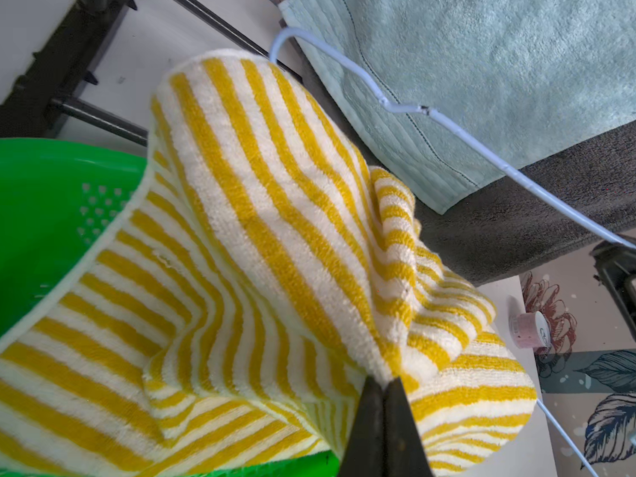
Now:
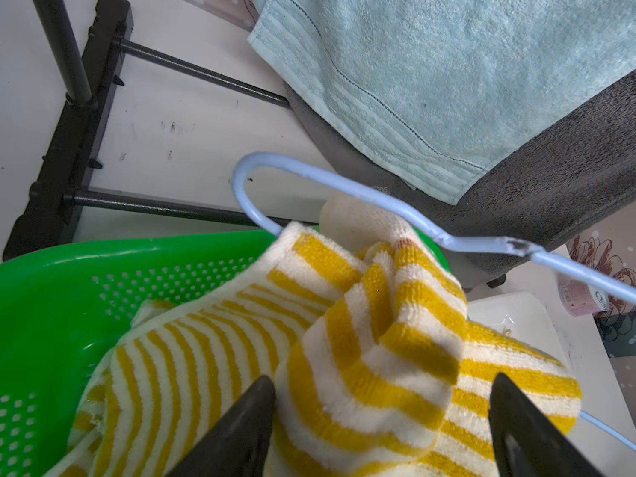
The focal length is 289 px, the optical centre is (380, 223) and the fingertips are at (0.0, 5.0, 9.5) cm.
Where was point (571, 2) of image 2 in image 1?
[583, 56]
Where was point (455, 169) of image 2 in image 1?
[451, 179]
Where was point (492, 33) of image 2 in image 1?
[513, 63]
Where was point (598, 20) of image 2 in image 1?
[602, 76]
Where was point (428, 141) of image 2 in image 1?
[433, 146]
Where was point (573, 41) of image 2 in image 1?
[578, 88]
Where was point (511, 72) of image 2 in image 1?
[521, 102]
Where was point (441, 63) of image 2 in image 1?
[462, 78]
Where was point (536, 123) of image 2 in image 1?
[533, 152]
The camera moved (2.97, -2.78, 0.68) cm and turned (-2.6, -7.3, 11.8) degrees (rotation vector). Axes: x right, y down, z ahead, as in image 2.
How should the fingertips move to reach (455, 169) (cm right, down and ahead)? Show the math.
In image 1: (451, 179)
Lens distortion: small
Without the rotation = (451, 179) rotated by (2.6, 7.3, -11.8) degrees = (480, 145)
Parallax in x = 480 − 455 = 25 px
Pixels from centre = 480 − 380 = 100 px
Depth = (focal length × move right − pixels from centre × move ahead) ÷ parallax = (289 × 2.97 − 100 × 0.68) ÷ 25 = (858.33 − 68) ÷ 25 = 790.33 ÷ 25 = 31.6 cm
Right of the camera ≈ 8.2 cm
Down from the camera ≈ -5.6 cm
Offset = (right, down, depth) − fingertips = (8.2, -5.6, 31.6) − (0.0, 5.0, 9.5) = (8.2, -10.6, 22.1) cm
Between the fingers? no
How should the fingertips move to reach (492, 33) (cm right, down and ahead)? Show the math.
In image 1: (513, 63)
Lens distortion: small
Without the rotation = (513, 63) rotated by (2.6, 7.3, -11.8) degrees = (524, 4)
Parallax in x = 524 − 492 = 32 px
Pixels from centre = 524 − 380 = 144 px
Depth = (focal length × move right − pixels from centre × move ahead) ÷ parallax = (289 × 2.97 − 144 × 0.68) ÷ 32 = (858.33 − 97.92) ÷ 32 = 760.41 ÷ 32 = 23.8 cm
Right of the camera ≈ 9.2 cm
Down from the camera ≈ -14.7 cm
Offset = (right, down, depth) − fingertips = (9.2, -14.7, 23.8) − (0.0, 5.0, 9.5) = (9.2, -19.7, 14.3) cm
Between the fingers? no
